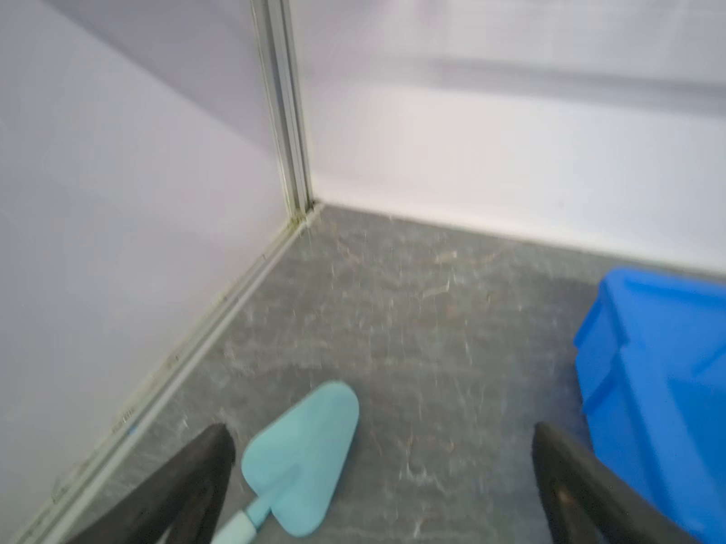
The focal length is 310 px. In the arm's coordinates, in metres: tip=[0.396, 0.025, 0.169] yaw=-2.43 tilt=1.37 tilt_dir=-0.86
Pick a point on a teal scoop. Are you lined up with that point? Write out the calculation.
Teal scoop: at (306, 457)
Spot straight below the gripper: below the picture
Error right in the picture ≈ -0.046 m
Error up in the picture ≈ 0.055 m
Picture right, in the arm's axes = (cos(yaw), sin(yaw)) = (cos(-2.43), sin(-2.43)) = (-0.757, -0.653)
Picture up, in the arm's axes = (-sin(yaw), cos(yaw)) = (0.653, -0.757)
Move = error right * picture right + error up * picture up = -0.046 * (-0.757, -0.653) + 0.055 * (0.653, -0.757) = (0.071, -0.012) m
Goal = tip + move = (0.396, 0.025) + (0.071, -0.012) = (0.467, 0.013) m
Length of the move = sqrt(0.071^2 + (-0.012)^2) = 0.072 m
Lined up (within 0.02 m)? 0.072 >= 0.02, so no
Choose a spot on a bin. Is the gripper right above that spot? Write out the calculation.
Bin: at (689, 376)
Spot straight below the gripper: below the picture
Error right in the picture ≈ 0.282 m
Error up in the picture ≈ 0.113 m
Picture right, in the arm's axes = (cos(yaw), sin(yaw)) = (cos(-2.43), sin(-2.43)) = (-0.757, -0.653)
Picture up, in the arm's axes = (-sin(yaw), cos(yaw)) = (0.653, -0.757)
Move = error right * picture right + error up * picture up = 0.282 * (-0.757, -0.653) + 0.113 * (0.653, -0.757) = (-0.140, -0.270) m
Goal = tip + move = (0.396, 0.025) + (-0.140, -0.270) = (0.256, -0.245) m
Length of the move = sqrt((-0.140)^2 + (-0.270)^2) = 0.304 m
Lined up (within 0.02 m)? 0.304 >= 0.02, so no
